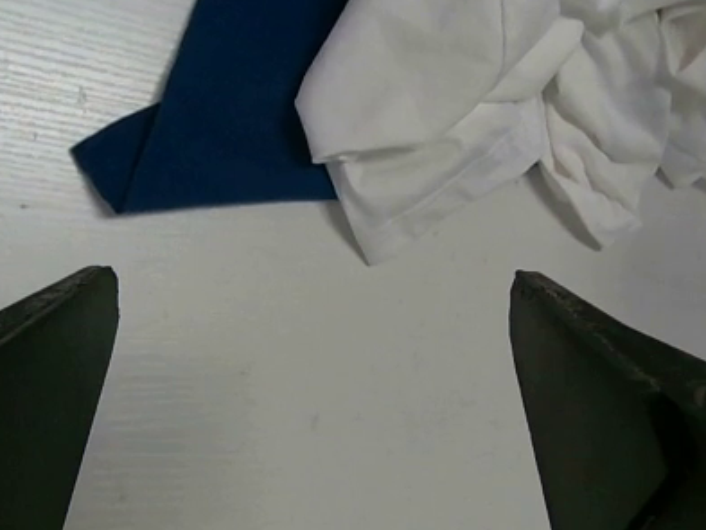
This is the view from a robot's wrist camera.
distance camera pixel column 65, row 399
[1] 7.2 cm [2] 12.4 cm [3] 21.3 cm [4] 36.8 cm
[2] 12.4 cm
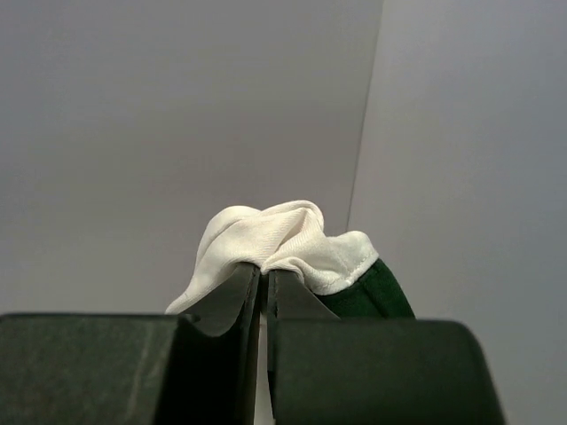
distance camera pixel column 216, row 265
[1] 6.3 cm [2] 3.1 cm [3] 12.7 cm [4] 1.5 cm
[3] 12.7 cm
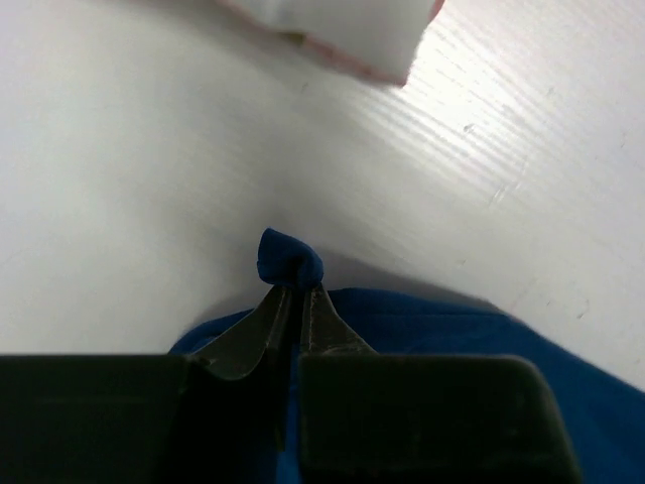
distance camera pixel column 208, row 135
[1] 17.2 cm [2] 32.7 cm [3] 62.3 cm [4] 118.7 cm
[1] 17.2 cm
